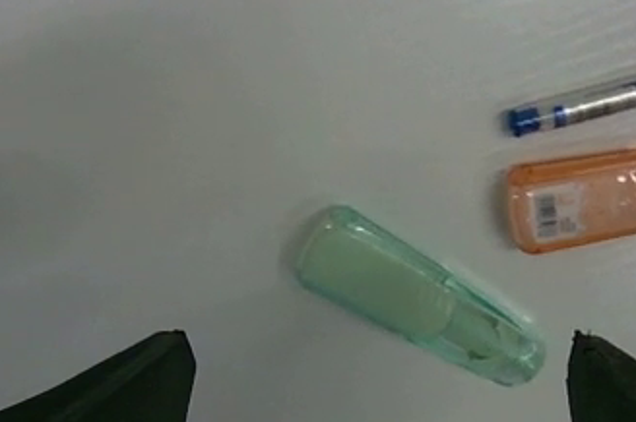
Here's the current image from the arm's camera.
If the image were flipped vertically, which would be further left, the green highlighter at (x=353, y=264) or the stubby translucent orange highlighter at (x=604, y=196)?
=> The green highlighter.
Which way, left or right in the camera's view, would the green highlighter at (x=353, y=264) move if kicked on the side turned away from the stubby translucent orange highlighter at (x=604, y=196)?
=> Right.
